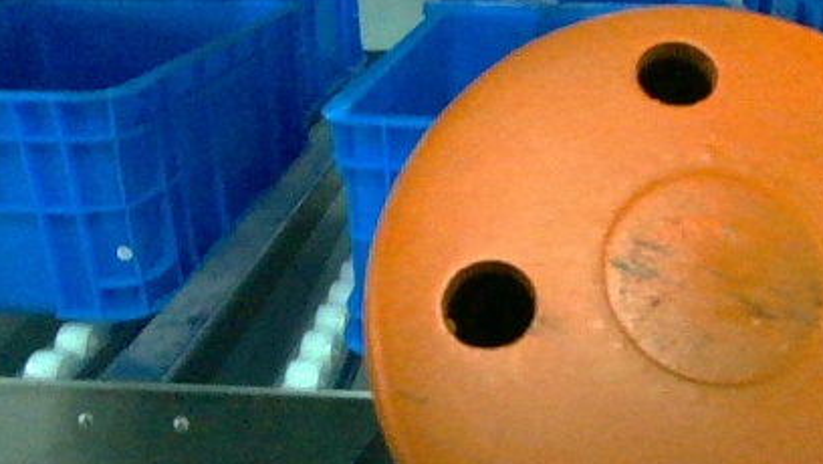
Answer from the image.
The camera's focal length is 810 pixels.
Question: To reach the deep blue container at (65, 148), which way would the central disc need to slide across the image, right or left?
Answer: left

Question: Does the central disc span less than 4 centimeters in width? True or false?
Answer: True.

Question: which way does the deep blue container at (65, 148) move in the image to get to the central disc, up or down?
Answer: down

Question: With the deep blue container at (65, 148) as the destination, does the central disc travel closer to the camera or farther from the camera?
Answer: farther

